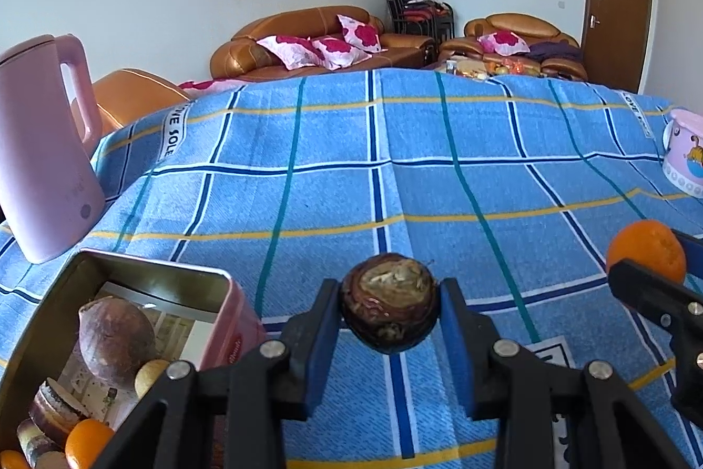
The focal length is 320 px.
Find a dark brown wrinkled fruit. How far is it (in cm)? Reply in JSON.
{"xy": [388, 296], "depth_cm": 10.5}
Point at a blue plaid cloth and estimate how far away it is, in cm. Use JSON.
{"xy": [508, 185], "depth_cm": 27.3}
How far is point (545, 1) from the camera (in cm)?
297.7
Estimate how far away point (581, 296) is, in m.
0.173
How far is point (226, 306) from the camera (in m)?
0.121
